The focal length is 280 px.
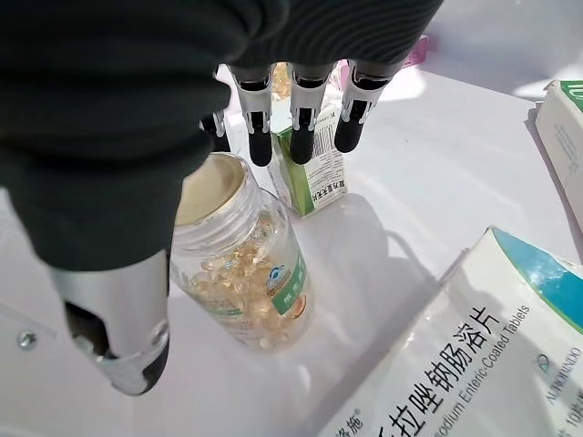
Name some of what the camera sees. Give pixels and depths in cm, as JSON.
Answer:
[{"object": "small white-and-green box", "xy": [313, 172], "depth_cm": 18.2}, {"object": "large flat white box", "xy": [455, 354], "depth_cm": 9.8}]

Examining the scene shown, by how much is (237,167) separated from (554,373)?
12.5cm

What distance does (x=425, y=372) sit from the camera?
9.5 cm

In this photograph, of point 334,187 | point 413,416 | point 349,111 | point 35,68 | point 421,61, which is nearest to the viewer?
point 35,68

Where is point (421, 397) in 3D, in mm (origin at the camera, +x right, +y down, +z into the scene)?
(43, 56, 90)

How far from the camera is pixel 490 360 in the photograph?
95mm

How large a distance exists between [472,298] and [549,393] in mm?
34

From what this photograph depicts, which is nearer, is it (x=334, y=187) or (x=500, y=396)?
(x=500, y=396)

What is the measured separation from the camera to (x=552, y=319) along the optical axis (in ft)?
0.323

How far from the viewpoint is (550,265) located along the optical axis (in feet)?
0.360

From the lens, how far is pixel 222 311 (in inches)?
4.48

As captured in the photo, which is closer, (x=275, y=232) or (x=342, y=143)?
(x=275, y=232)

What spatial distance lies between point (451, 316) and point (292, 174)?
0.113 metres

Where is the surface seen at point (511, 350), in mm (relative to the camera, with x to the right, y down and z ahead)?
(77, 44, 95)

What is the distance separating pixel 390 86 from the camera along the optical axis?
31.0cm

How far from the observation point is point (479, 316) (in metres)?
0.104

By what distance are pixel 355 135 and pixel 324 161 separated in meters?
0.034

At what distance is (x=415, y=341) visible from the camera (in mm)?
102
